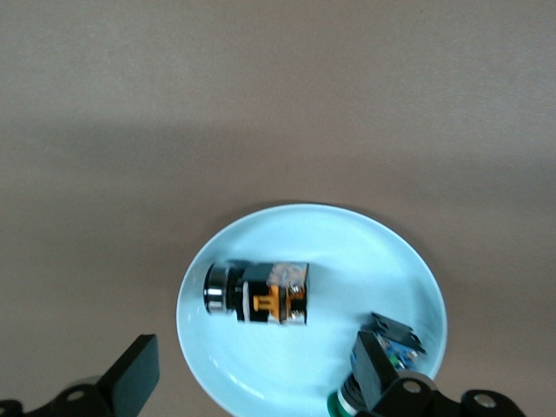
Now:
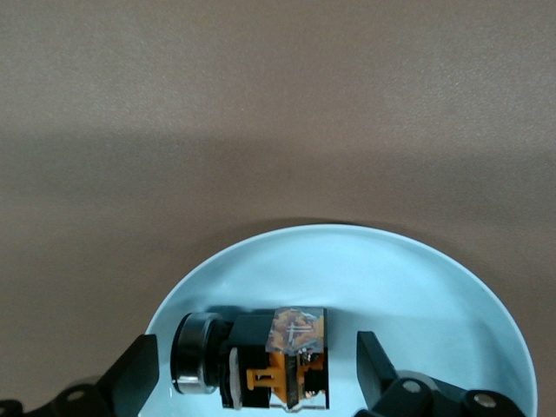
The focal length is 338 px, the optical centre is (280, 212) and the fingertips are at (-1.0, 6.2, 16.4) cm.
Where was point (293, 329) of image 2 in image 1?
[285, 274]
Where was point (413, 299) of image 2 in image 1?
[370, 259]
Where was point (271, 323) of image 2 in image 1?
[270, 270]
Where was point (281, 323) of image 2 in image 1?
[277, 270]
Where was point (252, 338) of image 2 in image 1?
[257, 277]
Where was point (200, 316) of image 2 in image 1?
[222, 265]
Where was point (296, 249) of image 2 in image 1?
[290, 221]
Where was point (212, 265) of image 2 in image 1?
[230, 230]
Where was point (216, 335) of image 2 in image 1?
[234, 276]
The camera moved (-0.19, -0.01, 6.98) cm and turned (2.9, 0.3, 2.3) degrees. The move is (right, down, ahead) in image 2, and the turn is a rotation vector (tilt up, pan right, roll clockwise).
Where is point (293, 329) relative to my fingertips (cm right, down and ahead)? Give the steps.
In image 1: (285, 274)
Lens distortion: small
With the camera's turn undone = (285, 274) rotated by (-2.9, -0.3, -2.3) degrees = (286, 292)
Shift in y = 292 - 329 = -37 px
Pixels from centre = 292 - 212 = 80 px
Depth = (focal length · move down - pixels from centre · move ahead) / shift = (338 · (-0.01) - 80 · 6.98) / (-37) = (-3.38 - 558.4) / (-37) = -561.78 / (-37) = 15.2 cm
Right of the camera = (x - centre x) · depth / focal length = (293 - 280) · 15.2 / 338 = 0.6 cm
Down from the camera = (y - centre y) · depth / focal length = (329 - 212) · 15.2 / 338 = 5.3 cm
Offset = (right, down, depth) - fingertips = (0.6, 5.3, 15.2) - (-1.0, 6.2, 16.4) = (1.6, -0.9, -1.2) cm
Between the fingers? yes
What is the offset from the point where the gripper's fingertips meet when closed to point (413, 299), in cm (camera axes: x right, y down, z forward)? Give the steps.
In image 1: (370, 259)
Lens distortion: small
With the camera's turn undone = (370, 259) rotated by (-2.9, -0.3, -2.3) degrees = (371, 273)
Shift in x = 371 - 413 = -42 px
Pixels from centre = 371 - 280 = 91 px
Depth = (focal length · move right - pixels from centre · move ahead) / shift = (338 · (-0.19) - 91 · 6.98) / (-42) = (-64.22 - 635.18) / (-42) = -699.4 / (-42) = 16.7 cm
Right of the camera = (x - centre x) · depth / focal length = (413 - 280) · 16.7 / 338 = 6.6 cm
Down from the camera = (y - centre y) · depth / focal length = (299 - 212) · 16.7 / 338 = 4.3 cm
Offset = (right, down, depth) - fingertips = (6.6, 4.3, 16.7) - (-1.0, 6.2, 16.4) = (7.6, -1.9, 0.3) cm
Between the fingers? no
